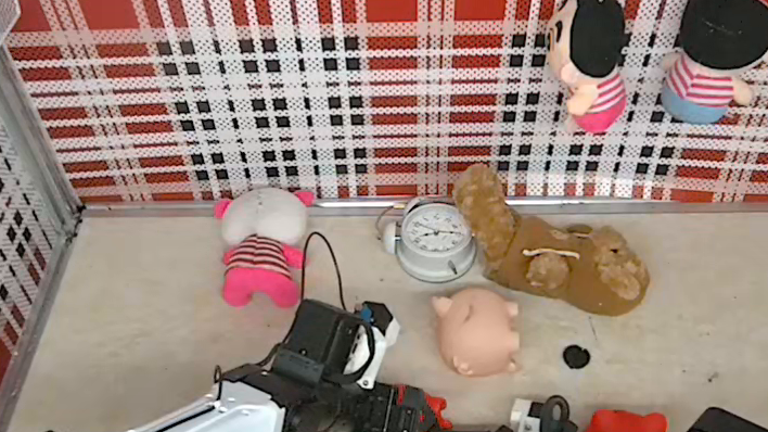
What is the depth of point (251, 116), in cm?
116.4
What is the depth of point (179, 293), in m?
1.12
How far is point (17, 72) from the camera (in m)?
1.08
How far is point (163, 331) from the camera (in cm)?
109.5
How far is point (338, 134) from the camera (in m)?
1.20
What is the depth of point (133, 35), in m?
1.05
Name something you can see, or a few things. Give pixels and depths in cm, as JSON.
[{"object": "hanging doll blue pants", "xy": [724, 32], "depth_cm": 94.0}, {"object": "white alarm clock", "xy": [430, 240], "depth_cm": 114.2}, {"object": "hanging doll pink outfit", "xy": [589, 34], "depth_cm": 95.4}, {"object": "brown teddy bear", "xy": [584, 267], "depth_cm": 104.1}, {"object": "pink white plush pig", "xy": [261, 258], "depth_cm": 107.8}]
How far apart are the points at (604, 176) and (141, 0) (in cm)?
73.0
